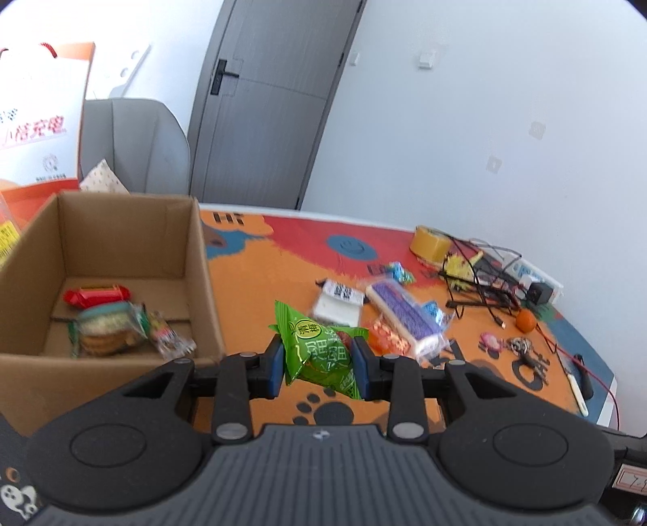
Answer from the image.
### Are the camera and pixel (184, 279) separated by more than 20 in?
Nope.

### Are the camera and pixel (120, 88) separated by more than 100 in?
Nope.

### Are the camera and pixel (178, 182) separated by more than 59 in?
Nope.

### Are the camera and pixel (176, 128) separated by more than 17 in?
Yep.

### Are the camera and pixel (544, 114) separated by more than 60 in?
Nope.

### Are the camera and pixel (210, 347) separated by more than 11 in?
Nope.

